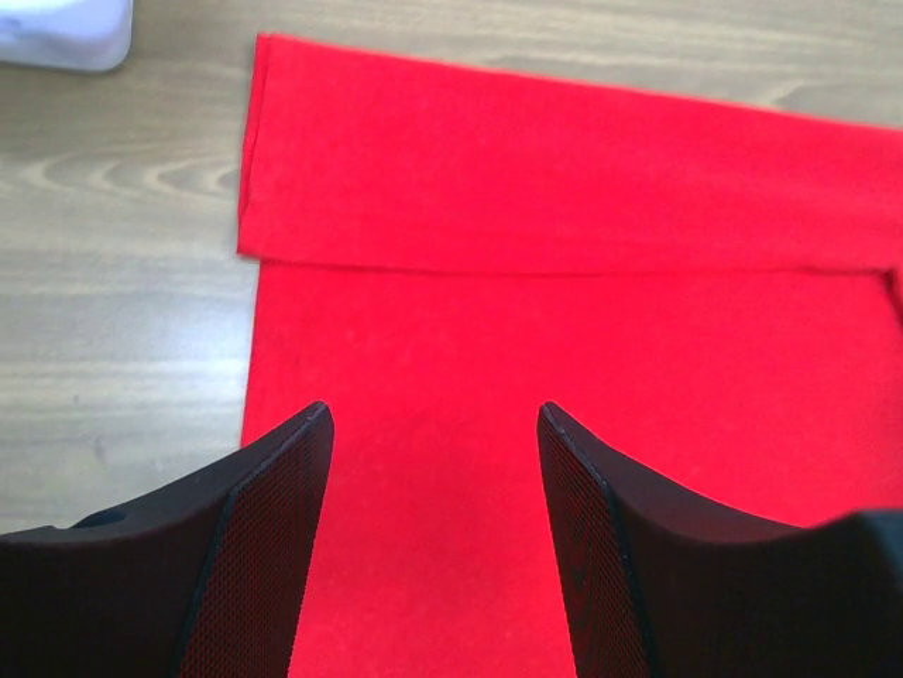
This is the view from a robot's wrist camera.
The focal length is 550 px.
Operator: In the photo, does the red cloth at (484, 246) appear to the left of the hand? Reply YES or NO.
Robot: NO
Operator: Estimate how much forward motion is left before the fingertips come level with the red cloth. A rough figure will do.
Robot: roughly 15cm
